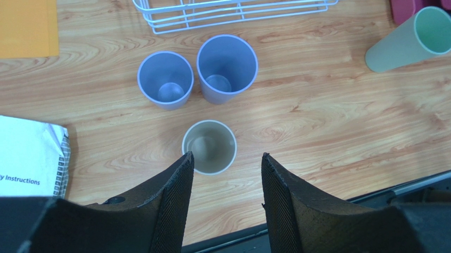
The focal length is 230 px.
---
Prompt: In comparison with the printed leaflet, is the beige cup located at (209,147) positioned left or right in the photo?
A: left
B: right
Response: B

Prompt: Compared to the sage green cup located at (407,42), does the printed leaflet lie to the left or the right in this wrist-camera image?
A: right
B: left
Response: B

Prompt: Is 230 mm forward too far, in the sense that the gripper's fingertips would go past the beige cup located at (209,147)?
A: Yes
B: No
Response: A

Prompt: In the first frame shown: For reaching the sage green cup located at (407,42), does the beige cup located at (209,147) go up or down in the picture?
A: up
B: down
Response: A

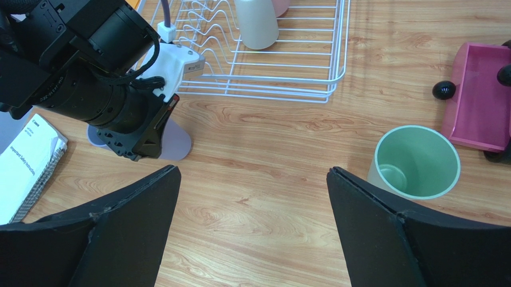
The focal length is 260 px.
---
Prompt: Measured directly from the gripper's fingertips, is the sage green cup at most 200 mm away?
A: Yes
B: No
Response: B

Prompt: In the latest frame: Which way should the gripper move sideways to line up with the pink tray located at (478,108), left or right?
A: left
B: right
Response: B

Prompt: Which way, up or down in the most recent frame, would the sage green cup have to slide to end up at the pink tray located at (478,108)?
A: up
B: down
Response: A

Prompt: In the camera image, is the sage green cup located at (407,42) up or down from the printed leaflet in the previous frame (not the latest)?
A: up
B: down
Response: A

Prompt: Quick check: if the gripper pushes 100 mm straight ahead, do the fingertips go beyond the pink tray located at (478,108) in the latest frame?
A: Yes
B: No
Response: B

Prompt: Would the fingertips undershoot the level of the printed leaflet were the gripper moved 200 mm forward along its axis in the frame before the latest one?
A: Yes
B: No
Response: B

